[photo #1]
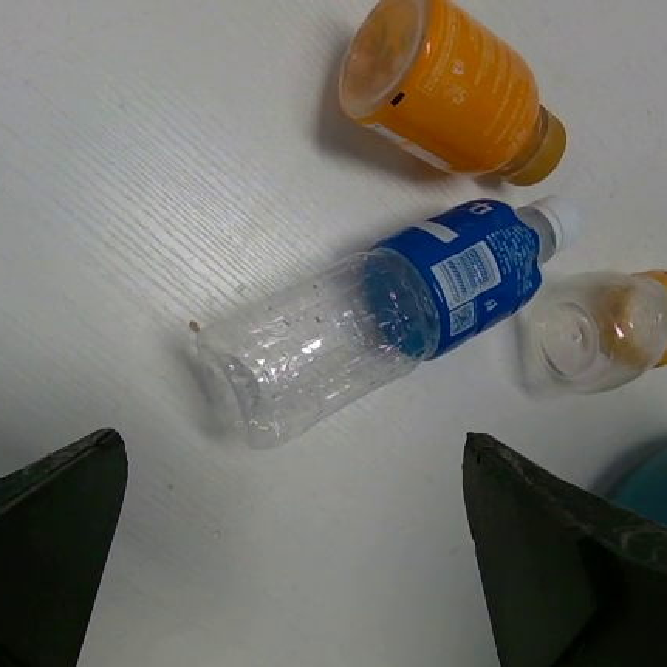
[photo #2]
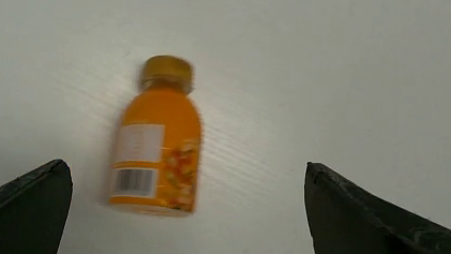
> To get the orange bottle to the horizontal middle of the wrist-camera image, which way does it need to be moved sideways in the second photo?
right
